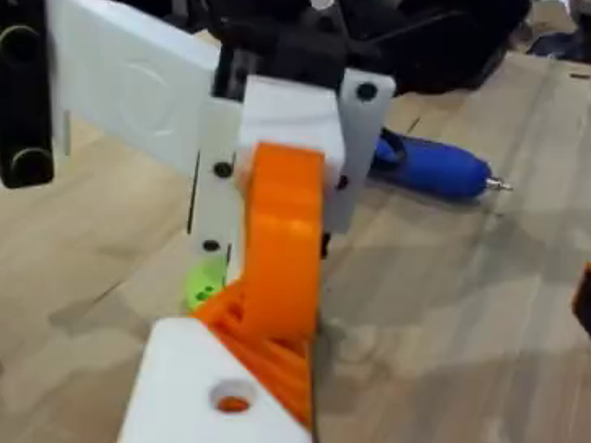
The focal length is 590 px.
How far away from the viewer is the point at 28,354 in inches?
15.08

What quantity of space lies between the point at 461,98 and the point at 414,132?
0.423 feet

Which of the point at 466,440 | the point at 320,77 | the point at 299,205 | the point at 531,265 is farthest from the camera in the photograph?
the point at 531,265

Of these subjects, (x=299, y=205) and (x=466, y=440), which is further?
(x=466, y=440)

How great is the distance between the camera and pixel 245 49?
224 millimetres

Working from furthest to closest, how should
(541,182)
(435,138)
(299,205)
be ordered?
1. (435,138)
2. (541,182)
3. (299,205)

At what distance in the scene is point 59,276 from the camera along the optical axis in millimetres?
451

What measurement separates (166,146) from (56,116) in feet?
0.23

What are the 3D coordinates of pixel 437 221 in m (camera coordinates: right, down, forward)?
(0.126, 0.000, 0.521)

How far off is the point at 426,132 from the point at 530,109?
159mm

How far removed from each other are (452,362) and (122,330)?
0.22 meters

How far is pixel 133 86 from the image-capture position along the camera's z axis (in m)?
0.27

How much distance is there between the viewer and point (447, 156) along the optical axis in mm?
534

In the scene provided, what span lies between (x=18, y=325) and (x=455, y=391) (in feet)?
0.97

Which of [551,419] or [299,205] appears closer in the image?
[299,205]

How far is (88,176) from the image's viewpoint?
581 mm

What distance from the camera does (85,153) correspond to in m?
0.62

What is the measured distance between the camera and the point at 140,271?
456mm

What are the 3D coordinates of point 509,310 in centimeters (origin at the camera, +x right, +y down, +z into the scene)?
(15.6, 6.5, 42.5)

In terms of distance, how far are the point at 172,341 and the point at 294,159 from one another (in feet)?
0.20

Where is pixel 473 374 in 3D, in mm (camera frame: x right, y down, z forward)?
(115, 98, 374)

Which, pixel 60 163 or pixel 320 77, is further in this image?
pixel 60 163

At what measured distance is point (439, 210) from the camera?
536mm
